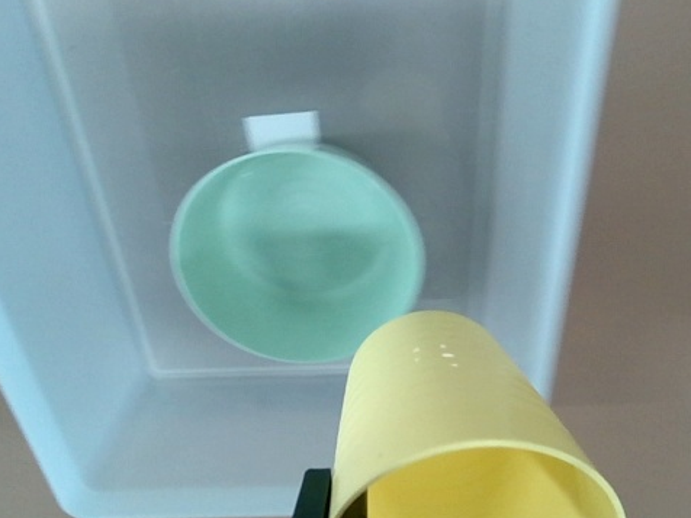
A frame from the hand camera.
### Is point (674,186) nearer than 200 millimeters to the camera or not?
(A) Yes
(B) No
B

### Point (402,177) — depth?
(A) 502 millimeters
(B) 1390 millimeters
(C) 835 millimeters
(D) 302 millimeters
D

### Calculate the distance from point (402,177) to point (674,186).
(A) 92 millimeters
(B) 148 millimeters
B

